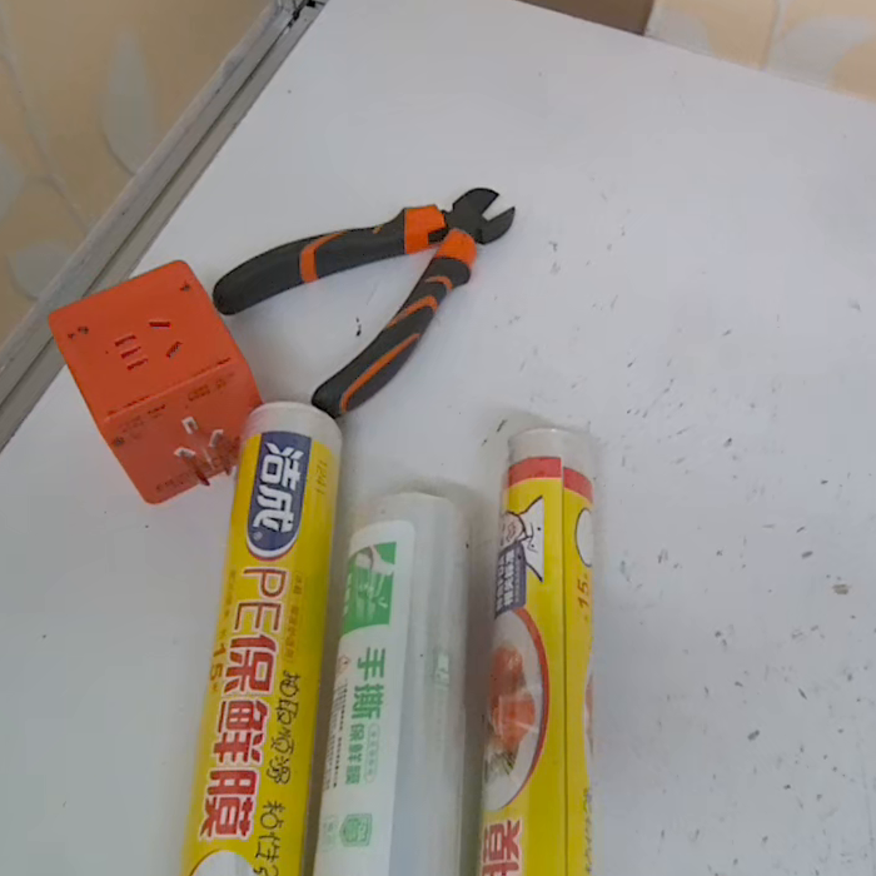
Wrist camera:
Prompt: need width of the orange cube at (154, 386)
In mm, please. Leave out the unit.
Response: 58

